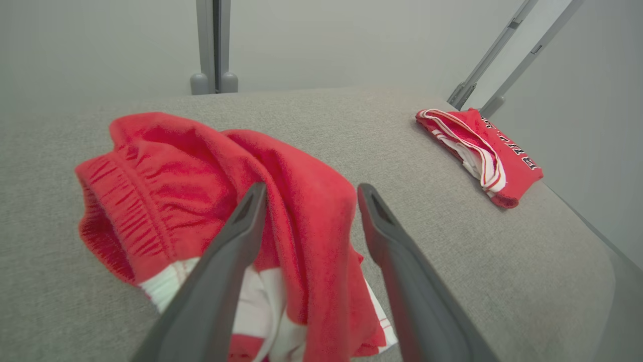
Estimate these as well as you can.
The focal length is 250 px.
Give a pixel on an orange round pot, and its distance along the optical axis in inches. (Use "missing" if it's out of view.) missing
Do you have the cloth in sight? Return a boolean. true
